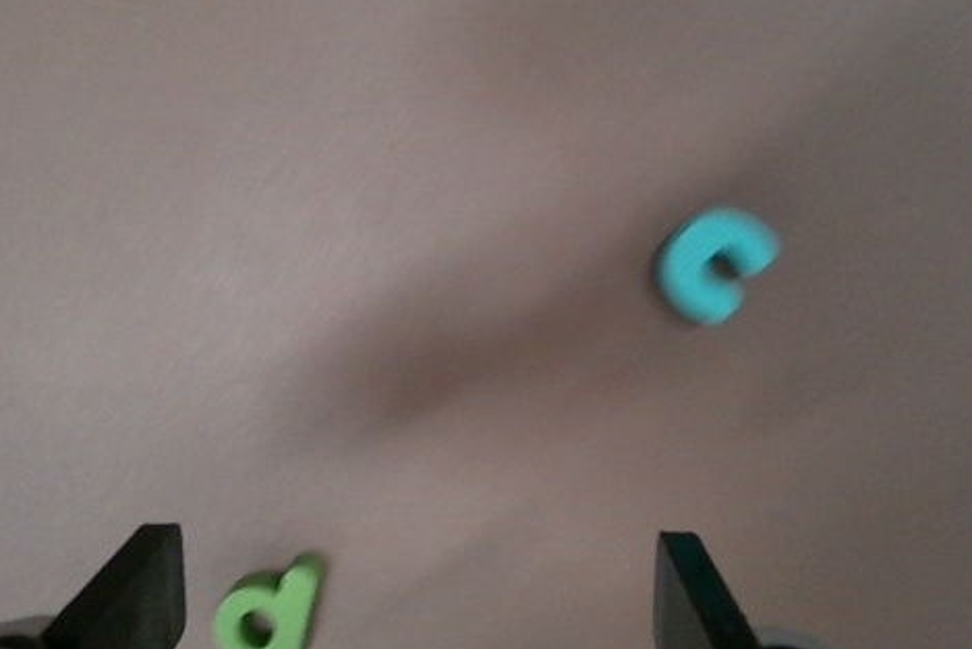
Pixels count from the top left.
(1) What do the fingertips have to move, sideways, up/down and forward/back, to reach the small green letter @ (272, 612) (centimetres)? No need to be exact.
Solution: 4 centimeters left, 3 centimeters down and 5 centimeters forward from the fingertips.
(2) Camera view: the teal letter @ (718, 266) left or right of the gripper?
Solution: From what I can see, right.
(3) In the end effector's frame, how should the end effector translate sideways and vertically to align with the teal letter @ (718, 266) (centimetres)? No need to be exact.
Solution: In gripper coordinates, pointing the fingers straight at the teal letter @ (718, 266) calls for a shift of 7 centimeters right and 6 centimeters up.
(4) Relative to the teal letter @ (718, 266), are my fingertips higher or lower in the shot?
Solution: In the shot, the fingertips appear lower than the teal letter @ (718, 266).
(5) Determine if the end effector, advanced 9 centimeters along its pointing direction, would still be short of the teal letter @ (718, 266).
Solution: no
